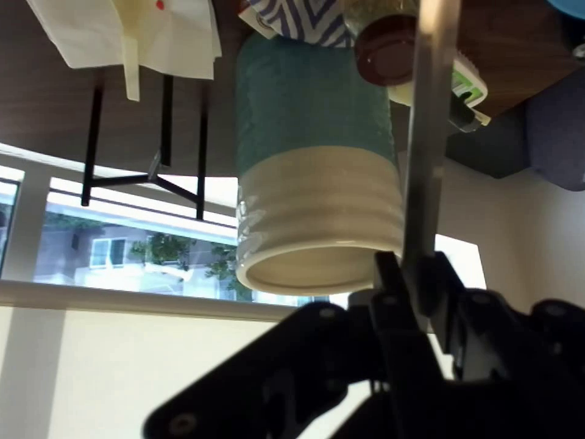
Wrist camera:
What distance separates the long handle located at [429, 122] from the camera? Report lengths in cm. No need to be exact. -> 14
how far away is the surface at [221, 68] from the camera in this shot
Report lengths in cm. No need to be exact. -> 40
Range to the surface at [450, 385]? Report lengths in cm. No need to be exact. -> 9
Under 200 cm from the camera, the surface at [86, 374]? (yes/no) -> yes
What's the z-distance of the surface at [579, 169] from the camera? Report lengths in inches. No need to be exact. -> 48
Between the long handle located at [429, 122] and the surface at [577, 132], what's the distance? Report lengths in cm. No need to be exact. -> 129
